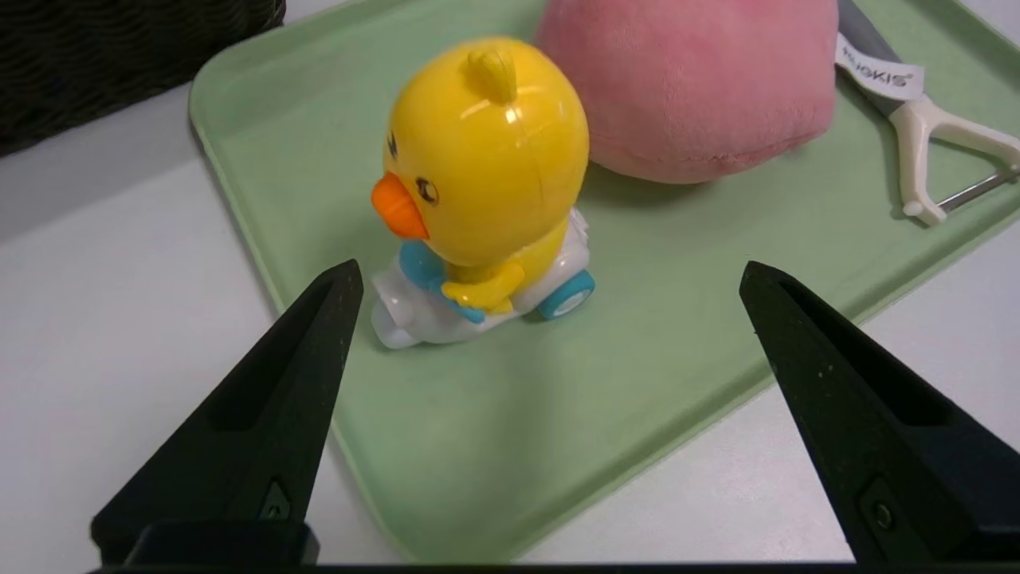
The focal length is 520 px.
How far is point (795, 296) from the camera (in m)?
0.104
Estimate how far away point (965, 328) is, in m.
0.220
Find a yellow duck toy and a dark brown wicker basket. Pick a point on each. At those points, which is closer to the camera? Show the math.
Yellow duck toy: pixel (476, 190), depth ≈ 12.1 cm
Dark brown wicker basket: pixel (93, 53), depth ≈ 22.5 cm
Comparison: 12.1 < 22.5
Closer: yellow duck toy
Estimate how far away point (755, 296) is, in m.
0.116
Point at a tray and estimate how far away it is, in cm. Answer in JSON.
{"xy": [497, 427], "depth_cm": 20.1}
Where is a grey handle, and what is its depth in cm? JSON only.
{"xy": [858, 30], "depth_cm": 25.8}
